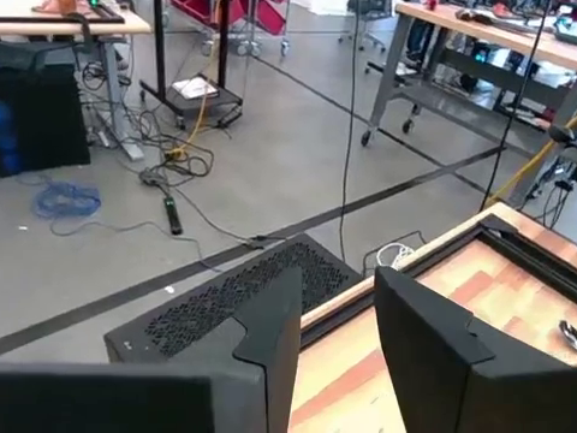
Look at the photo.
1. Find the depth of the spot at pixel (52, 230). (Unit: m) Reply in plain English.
Its depth is about 1.85 meters.
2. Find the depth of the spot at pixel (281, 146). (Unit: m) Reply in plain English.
Its depth is about 2.88 meters.
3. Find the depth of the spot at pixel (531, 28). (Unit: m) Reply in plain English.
Its depth is about 2.47 meters.
